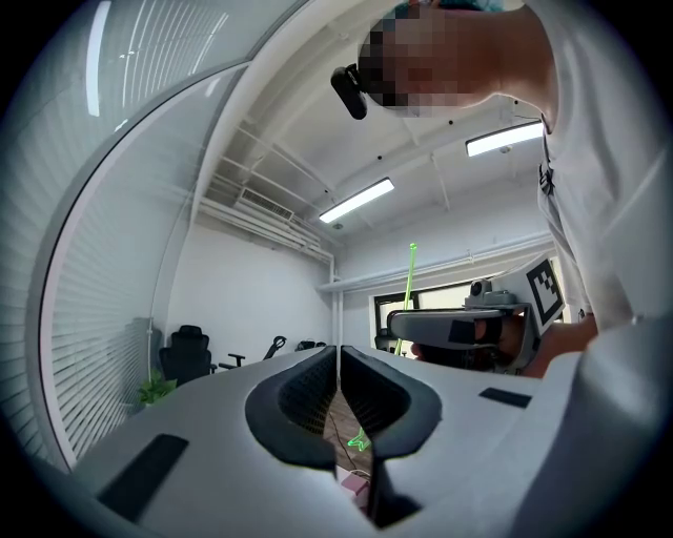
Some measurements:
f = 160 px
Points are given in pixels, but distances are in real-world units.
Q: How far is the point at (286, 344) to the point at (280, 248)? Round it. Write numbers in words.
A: one hundred ninety-two centimetres
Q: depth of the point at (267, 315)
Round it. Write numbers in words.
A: two hundred sixty-four centimetres
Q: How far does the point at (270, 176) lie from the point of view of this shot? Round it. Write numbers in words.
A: two hundred twenty-eight centimetres
